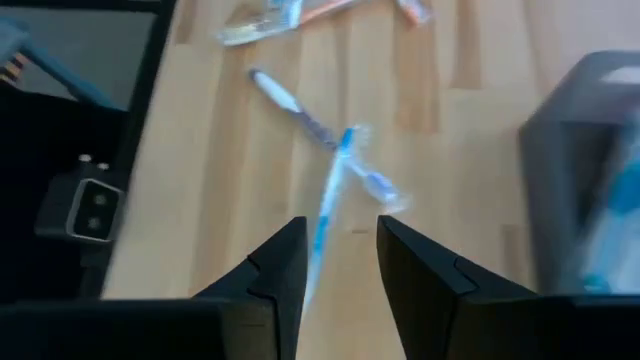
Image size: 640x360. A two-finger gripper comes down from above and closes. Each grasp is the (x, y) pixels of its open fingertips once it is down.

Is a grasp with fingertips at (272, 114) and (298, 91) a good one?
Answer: Yes

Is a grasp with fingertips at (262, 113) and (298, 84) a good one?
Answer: Yes

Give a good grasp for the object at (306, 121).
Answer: [[270, 115], [299, 91]]

